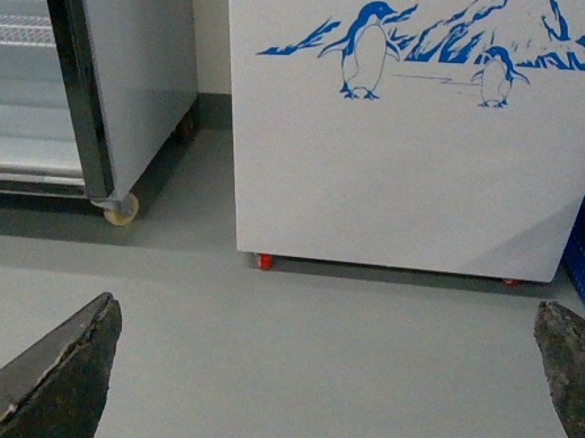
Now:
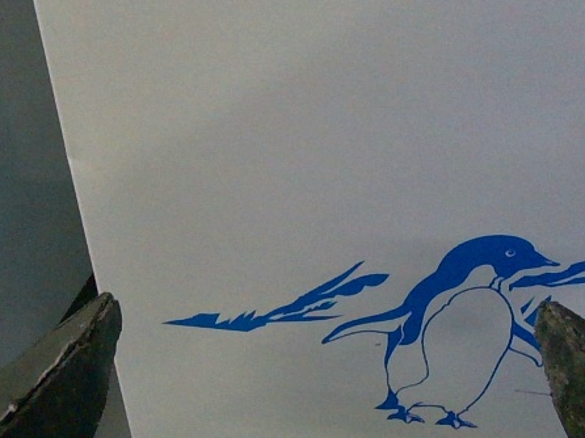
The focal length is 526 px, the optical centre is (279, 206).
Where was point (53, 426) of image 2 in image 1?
on the gripper
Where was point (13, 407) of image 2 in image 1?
on the gripper
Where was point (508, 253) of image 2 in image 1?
moved
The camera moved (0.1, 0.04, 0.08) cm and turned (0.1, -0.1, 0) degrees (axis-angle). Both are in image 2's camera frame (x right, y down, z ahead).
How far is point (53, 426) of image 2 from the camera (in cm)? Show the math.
Match in image 1: it moves with the camera, so can't triangulate
Depth by eye: about 7.7 cm
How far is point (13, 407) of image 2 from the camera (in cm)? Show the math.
Match in image 1: it moves with the camera, so can't triangulate
Depth by eye: about 6.9 cm
